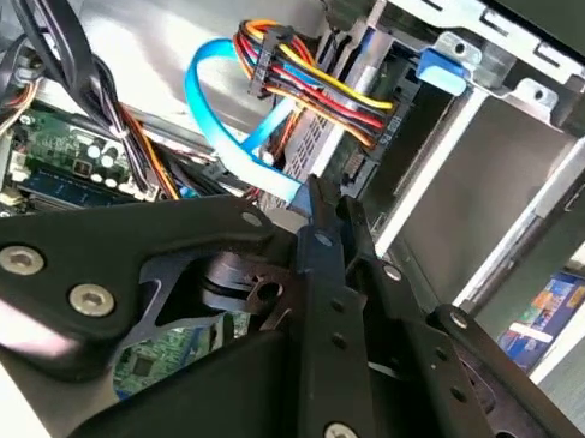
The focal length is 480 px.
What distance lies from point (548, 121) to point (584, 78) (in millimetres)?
20

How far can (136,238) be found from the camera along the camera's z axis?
0.286ft

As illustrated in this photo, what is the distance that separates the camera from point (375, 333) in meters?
0.107

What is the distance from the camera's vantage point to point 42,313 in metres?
0.064

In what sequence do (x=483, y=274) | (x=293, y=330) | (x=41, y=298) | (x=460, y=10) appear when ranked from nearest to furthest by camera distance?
(x=41, y=298) < (x=293, y=330) < (x=460, y=10) < (x=483, y=274)

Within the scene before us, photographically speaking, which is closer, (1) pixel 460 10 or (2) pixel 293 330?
(2) pixel 293 330

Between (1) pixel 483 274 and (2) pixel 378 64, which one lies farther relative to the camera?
(1) pixel 483 274

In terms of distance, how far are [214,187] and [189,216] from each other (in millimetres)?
176

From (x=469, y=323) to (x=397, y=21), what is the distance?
0.373 ft

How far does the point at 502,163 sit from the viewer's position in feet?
0.778

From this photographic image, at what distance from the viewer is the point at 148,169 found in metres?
0.269

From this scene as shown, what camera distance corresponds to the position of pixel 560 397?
69.52 inches

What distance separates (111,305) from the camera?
7.1 cm

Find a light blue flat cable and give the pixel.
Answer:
(214,123)

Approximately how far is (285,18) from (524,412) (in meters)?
0.265

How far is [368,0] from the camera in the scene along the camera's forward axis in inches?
5.62

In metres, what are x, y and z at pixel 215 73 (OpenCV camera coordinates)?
(-0.049, -0.093, 0.310)

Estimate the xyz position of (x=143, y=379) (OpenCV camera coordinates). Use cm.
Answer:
(-13.0, 14.0, 40.6)
